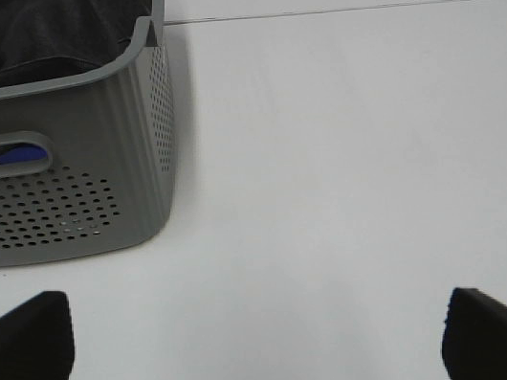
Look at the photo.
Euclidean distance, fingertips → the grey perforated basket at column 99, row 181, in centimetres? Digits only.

26.5

